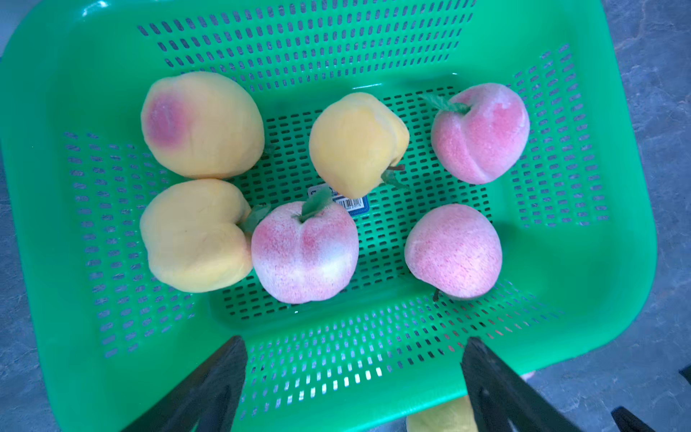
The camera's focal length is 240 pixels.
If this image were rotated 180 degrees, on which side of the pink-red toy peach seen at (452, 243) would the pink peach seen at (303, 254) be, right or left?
right
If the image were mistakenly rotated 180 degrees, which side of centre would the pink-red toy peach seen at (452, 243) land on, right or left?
left
